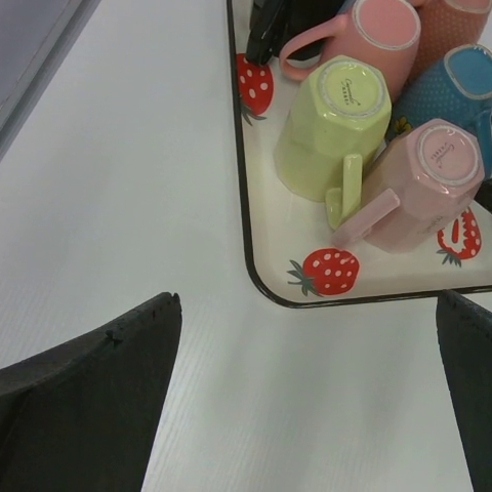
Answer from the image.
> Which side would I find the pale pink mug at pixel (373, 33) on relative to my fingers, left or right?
Hmm, right.
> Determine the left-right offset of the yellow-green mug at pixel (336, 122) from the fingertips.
It comes to 2.0 centimeters to the right.
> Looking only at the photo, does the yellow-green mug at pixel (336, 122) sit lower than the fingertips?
No.
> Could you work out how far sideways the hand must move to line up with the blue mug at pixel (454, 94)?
Around 11.5 centimeters to the right.
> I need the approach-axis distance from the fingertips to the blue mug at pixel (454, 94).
Something like 23.0 centimeters.
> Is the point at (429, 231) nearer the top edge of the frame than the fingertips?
Yes.
